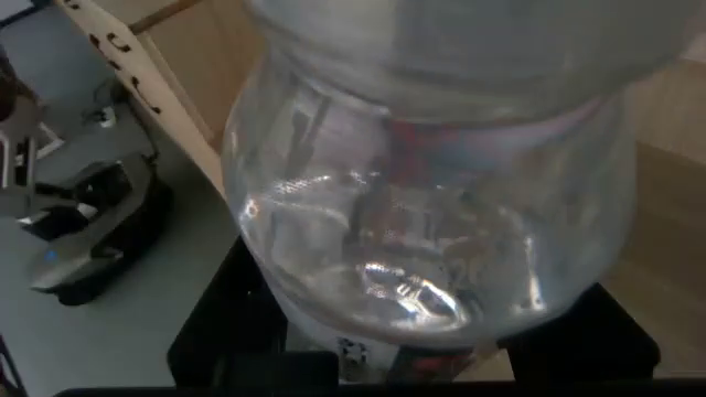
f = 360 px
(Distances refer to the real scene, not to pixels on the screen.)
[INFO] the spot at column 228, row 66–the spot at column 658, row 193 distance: 30.8 in
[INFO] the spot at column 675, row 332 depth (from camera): 16.6 in
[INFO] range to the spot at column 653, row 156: 21.7 in
